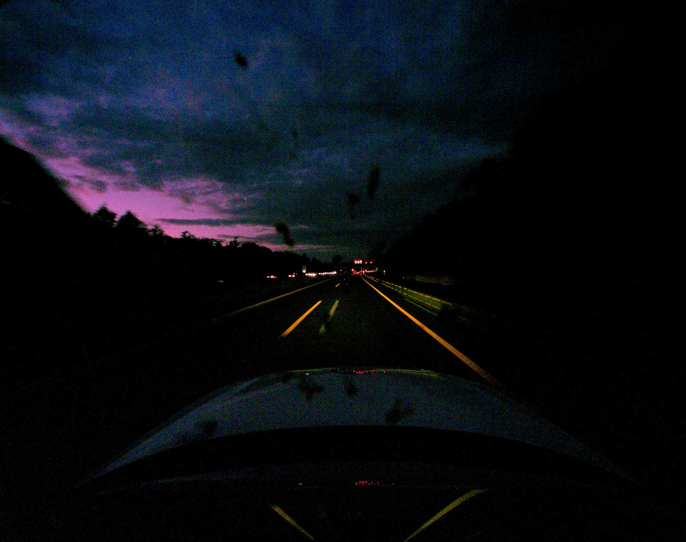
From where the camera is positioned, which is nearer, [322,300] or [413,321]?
[413,321]

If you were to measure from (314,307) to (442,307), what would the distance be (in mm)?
4991

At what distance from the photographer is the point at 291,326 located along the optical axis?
23.0 ft

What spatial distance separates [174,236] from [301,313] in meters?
80.7

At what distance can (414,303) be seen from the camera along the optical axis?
11350 mm

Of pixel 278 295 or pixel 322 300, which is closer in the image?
pixel 322 300

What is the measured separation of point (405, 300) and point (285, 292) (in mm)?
9020

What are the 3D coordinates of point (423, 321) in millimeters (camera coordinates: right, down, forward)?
(2183, 1489, 7445)

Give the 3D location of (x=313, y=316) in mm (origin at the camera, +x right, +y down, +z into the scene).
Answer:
(-1174, 1563, 8703)

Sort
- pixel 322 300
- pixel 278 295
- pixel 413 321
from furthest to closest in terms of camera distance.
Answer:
pixel 278 295 > pixel 322 300 > pixel 413 321

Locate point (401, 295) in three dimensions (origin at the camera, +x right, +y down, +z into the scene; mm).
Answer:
(3144, 1502, 14953)

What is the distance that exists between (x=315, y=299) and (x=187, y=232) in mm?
71854

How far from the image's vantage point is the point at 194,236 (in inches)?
3109

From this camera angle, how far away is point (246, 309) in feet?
33.7

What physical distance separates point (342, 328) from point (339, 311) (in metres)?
2.80

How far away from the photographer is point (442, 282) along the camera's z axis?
1793 centimetres

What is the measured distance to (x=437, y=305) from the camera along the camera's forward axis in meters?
9.15

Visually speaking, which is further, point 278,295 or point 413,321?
point 278,295

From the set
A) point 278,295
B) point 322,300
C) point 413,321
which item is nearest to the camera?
point 413,321

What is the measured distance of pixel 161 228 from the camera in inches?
2177

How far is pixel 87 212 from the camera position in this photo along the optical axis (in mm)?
10837

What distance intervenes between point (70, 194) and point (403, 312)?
13.5 metres

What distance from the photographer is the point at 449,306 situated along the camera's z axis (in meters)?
7.94
